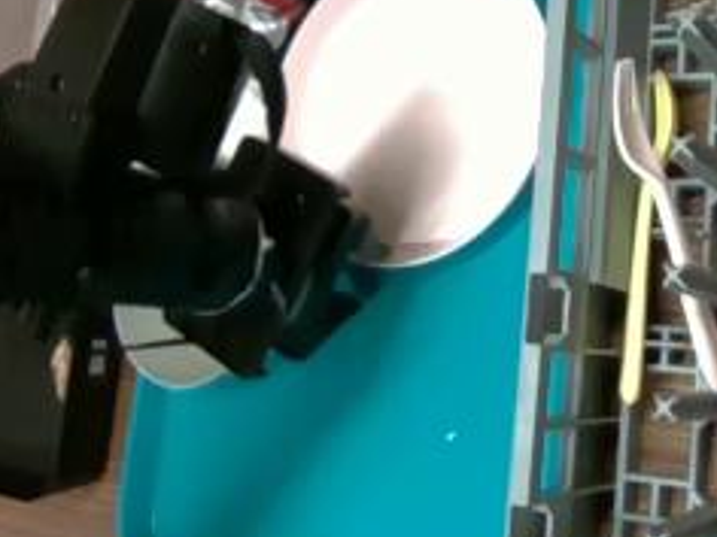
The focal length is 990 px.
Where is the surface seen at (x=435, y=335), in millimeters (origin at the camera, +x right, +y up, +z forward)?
(45, -37, 546)

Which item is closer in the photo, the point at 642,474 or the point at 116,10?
the point at 116,10

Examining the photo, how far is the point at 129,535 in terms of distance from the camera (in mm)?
653

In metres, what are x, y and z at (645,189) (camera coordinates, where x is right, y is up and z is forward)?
(0.133, 0.037, 0.443)

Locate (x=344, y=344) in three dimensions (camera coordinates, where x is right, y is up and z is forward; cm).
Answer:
(-0.5, -4.4, 58.4)

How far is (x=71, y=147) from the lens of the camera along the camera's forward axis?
37.0 cm

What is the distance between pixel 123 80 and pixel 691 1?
272 millimetres

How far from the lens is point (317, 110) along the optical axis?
0.610m

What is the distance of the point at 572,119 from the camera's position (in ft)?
1.497

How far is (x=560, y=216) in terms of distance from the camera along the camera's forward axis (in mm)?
411

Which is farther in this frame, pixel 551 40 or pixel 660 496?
pixel 660 496

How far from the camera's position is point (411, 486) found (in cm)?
54.4

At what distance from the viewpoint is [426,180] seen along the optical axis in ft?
1.831

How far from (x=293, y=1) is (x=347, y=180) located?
0.111 metres

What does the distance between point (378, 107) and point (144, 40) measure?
22.8 cm

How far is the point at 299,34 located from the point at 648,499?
0.339 metres

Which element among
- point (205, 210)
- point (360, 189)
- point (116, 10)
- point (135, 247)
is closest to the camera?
point (116, 10)

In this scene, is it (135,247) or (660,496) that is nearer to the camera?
(135,247)

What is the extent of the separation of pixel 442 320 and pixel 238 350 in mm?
117

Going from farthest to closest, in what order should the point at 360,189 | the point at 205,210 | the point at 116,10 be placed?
the point at 360,189 → the point at 205,210 → the point at 116,10

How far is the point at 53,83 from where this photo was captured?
0.382 m

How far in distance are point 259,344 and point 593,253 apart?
6.39 inches

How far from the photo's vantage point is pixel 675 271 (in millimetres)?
412
